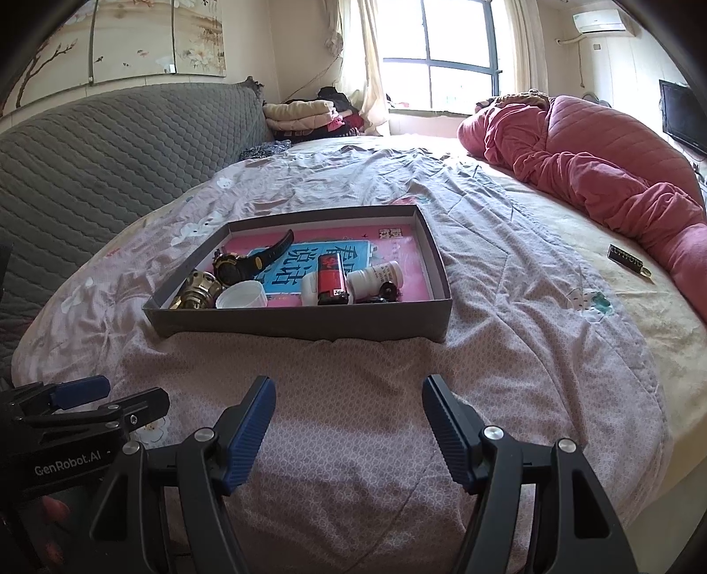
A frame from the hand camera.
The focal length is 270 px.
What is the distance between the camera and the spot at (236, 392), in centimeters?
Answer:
19.1 cm
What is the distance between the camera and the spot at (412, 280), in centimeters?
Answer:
26.4 cm
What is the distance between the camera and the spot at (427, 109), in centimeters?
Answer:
221.1 cm
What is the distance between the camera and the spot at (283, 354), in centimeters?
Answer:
21.5 cm
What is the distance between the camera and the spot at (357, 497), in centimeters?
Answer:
12.4 cm
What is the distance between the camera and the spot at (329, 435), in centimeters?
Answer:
16.0 cm
